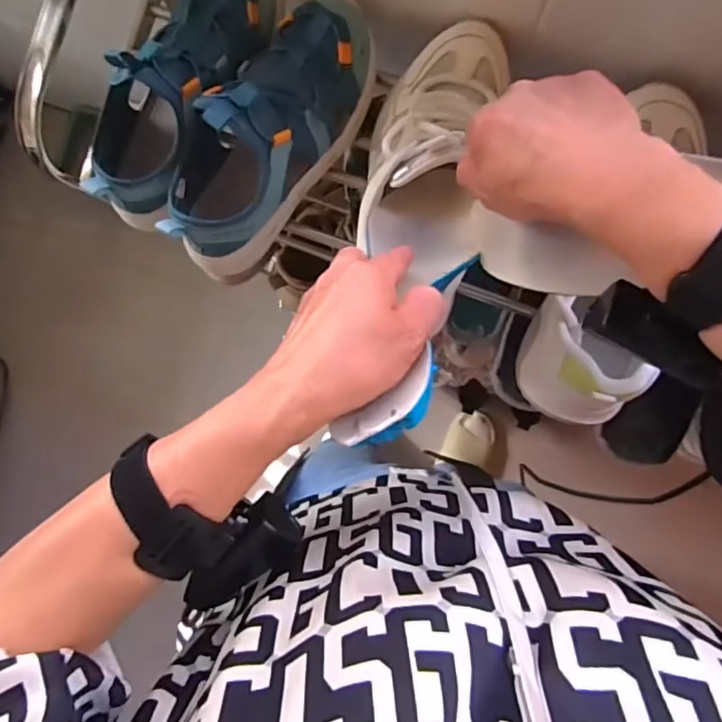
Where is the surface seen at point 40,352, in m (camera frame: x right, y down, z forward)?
(-0.853, -0.027, 1.396)

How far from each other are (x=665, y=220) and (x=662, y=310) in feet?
0.15

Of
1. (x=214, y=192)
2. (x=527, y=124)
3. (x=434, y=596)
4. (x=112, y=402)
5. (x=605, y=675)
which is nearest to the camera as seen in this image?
(x=605, y=675)

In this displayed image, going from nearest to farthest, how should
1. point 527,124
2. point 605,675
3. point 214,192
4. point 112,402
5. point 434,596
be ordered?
point 605,675 → point 434,596 → point 527,124 → point 214,192 → point 112,402

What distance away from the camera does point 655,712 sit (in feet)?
0.64

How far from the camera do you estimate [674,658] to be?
0.21 metres

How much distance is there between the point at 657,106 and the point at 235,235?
1.125 ft

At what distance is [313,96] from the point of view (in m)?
0.45

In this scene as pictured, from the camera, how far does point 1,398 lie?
1.34m

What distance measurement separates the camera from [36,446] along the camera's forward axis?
1418mm

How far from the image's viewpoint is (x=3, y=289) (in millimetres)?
1370

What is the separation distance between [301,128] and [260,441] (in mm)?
300

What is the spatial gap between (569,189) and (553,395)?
217mm

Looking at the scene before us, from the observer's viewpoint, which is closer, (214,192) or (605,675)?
(605,675)

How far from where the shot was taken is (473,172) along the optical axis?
344 mm

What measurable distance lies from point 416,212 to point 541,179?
0.501 feet

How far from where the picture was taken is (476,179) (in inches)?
13.48

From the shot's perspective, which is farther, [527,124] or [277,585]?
[527,124]

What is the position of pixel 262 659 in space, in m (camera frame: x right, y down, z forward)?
(-0.041, 0.120, 0.225)

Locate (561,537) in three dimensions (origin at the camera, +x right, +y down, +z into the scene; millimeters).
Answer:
(112, 99, 326)

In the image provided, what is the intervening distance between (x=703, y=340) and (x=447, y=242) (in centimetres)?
18.0

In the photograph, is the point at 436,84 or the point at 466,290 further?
the point at 466,290

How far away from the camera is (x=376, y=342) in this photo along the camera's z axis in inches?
10.93
